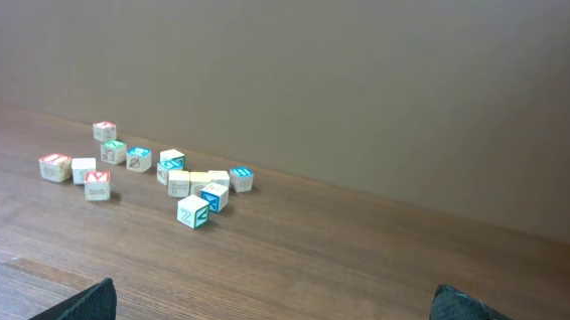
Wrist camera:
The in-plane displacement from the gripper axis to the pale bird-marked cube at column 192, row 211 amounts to 10.6 centimetres to the left and 14.0 centimetres down.
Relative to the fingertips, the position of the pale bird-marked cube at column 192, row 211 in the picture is higher.
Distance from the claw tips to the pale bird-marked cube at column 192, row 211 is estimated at 34.2 centimetres.
